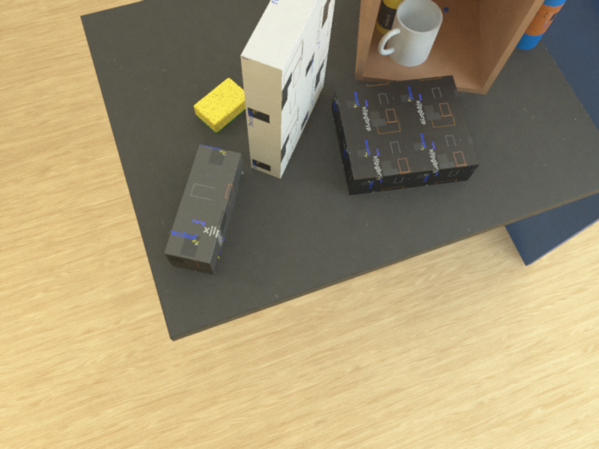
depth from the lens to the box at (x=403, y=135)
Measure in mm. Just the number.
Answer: 902
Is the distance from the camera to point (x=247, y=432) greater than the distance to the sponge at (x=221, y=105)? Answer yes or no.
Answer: Yes
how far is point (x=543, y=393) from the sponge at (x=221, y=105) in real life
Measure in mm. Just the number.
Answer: 1145
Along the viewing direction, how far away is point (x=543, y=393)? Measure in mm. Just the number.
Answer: 1437
